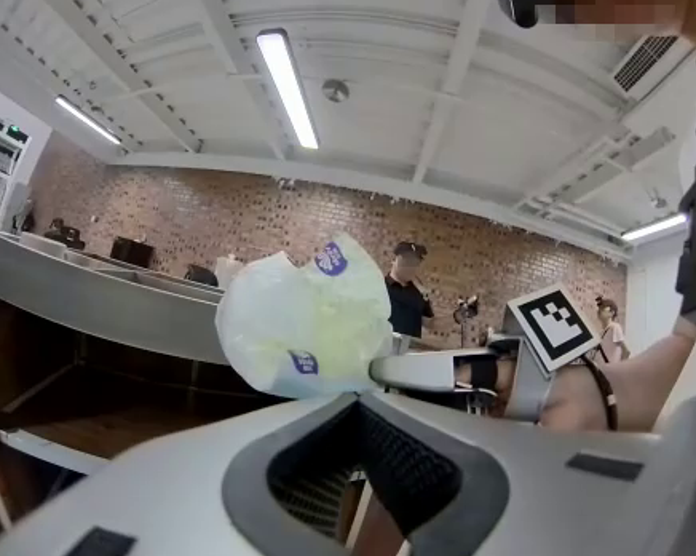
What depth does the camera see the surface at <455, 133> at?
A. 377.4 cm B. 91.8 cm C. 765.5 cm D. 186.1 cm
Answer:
D
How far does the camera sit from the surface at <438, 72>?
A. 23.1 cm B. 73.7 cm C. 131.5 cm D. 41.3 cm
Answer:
C
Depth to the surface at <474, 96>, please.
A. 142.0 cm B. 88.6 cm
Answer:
A
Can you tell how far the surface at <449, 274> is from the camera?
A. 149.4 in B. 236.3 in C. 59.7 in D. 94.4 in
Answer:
D
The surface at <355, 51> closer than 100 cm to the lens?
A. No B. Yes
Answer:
A
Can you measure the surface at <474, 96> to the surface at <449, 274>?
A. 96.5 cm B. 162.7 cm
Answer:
B
